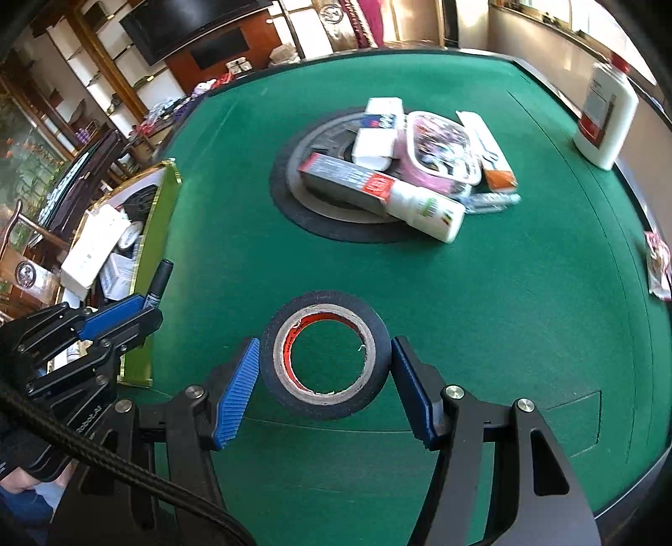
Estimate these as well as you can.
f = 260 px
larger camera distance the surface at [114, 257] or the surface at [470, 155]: surface at [114, 257]
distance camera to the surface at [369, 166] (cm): 22
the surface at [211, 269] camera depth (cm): 25
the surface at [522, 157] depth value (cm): 22
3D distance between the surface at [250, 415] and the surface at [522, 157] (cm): 40
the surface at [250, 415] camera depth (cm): 18
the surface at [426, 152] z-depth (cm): 21
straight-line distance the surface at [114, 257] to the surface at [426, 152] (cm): 38
